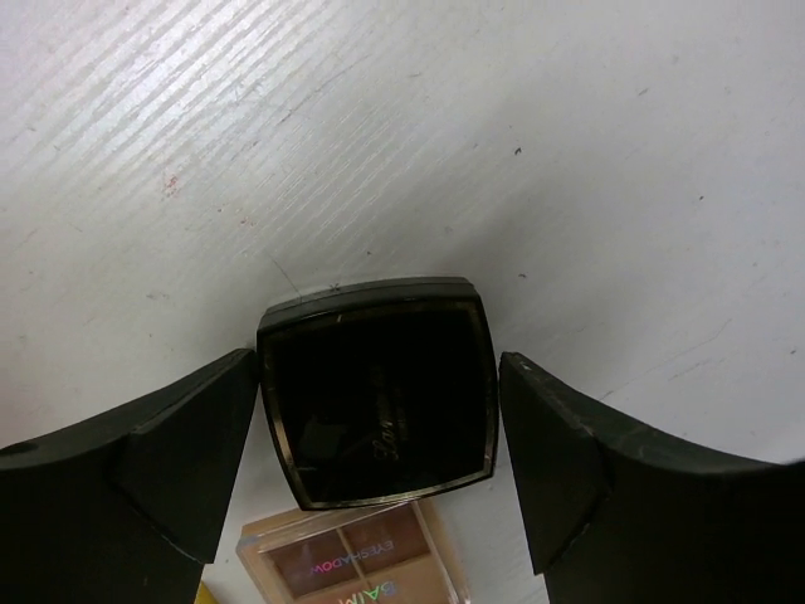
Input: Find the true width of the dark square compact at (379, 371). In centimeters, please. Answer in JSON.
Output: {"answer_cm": 6.6}
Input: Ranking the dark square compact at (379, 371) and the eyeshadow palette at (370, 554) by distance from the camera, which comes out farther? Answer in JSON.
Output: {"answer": "eyeshadow palette"}
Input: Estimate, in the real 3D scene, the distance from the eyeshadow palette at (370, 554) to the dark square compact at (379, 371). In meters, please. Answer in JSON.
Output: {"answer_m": 0.077}
